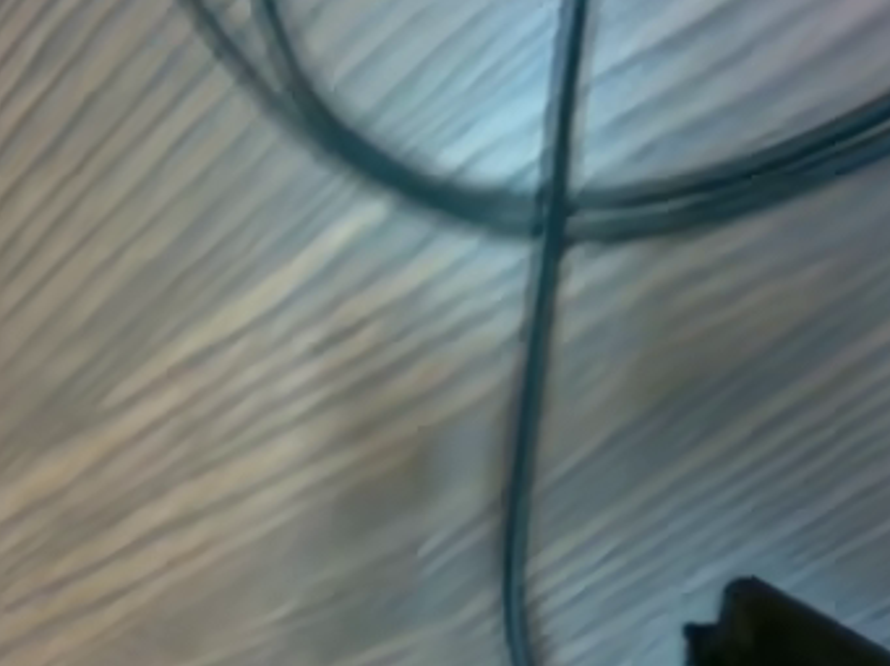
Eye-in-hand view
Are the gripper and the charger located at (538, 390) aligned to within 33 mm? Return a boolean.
false

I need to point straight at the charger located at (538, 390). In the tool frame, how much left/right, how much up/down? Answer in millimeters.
48 to the right and 27 down

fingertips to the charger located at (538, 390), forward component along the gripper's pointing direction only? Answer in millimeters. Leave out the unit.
97

